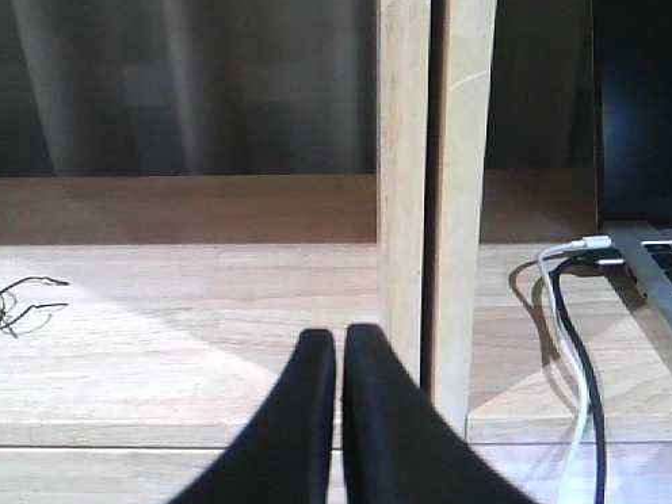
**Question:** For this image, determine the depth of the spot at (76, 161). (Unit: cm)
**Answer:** 66.1

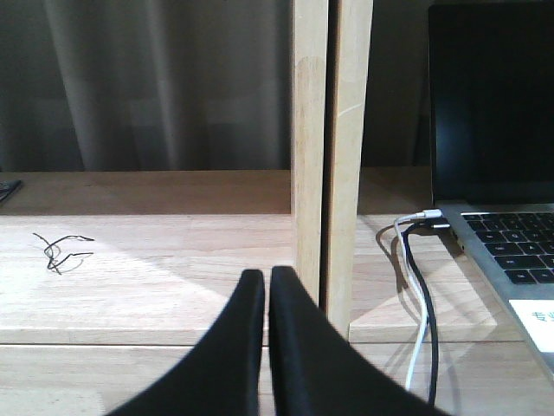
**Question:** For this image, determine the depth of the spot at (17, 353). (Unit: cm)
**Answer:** 34.4

